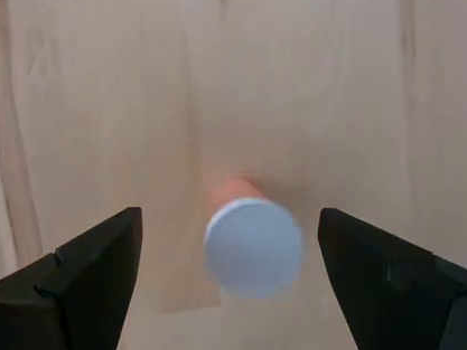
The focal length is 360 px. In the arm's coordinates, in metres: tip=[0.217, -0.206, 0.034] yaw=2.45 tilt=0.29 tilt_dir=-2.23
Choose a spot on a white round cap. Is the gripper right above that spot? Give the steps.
White round cap: at (253, 246)
Spot straight below the gripper: (238, 225)
Error right in the image ≈ 0.003 m
Error up in the image ≈ -0.002 m
Image right, in the arm's axes = (cos(yaw), sin(yaw)) = (cos(2.45), sin(2.45)) = (-0.770, 0.638)
Image up, in the arm's axes = (-sin(yaw), cos(yaw)) = (-0.638, -0.770)
Move = error right × image right + error up × image up = 0.003 × (-0.770, 0.638) + (-0.002) × (-0.638, -0.770) = (-0.001, 0.003) m
Goal = tip + move = (0.217, -0.206) + (-0.001, 0.003) = (0.216, -0.203) m
Length of the move = √((-0.001)² + 0.003²) = 0.003 m
Lined up (within 0.02 m)? 0.003 < 0.02, so yes
